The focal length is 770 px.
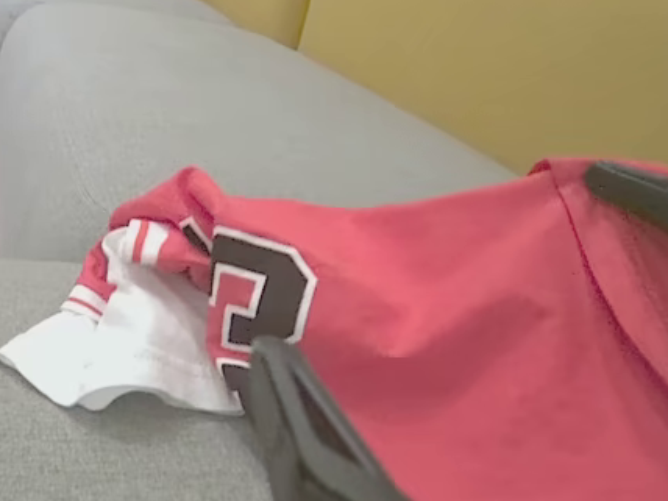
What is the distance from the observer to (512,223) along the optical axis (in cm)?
30.7

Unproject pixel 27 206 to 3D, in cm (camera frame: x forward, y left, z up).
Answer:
(70.0, 28.9, 4.5)

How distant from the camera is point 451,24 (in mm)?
1224

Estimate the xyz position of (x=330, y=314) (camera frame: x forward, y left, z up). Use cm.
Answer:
(27.6, 0.2, -2.3)

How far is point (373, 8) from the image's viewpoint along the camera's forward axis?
1425 millimetres

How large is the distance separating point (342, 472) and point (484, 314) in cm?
19.9

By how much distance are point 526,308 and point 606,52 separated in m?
0.755

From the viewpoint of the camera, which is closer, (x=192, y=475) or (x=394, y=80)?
(x=192, y=475)

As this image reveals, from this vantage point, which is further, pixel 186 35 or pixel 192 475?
pixel 186 35

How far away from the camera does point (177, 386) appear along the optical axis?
27.0 cm

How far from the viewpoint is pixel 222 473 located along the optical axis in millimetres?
255

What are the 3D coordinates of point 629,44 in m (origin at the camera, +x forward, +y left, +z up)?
(0.940, -0.299, 0.214)

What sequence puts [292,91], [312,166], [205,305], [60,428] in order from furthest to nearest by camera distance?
[292,91], [312,166], [205,305], [60,428]

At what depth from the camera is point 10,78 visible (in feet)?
3.576

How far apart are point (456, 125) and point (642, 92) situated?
0.294 meters

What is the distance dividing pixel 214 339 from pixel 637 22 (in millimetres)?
791

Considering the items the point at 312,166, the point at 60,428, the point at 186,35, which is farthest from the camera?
the point at 186,35

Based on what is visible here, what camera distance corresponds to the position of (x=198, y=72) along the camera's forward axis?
972 mm

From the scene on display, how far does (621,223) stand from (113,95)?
624mm

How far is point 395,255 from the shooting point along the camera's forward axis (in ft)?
0.992

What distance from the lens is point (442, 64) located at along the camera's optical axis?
122.6cm

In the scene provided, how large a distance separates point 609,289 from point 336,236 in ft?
0.295
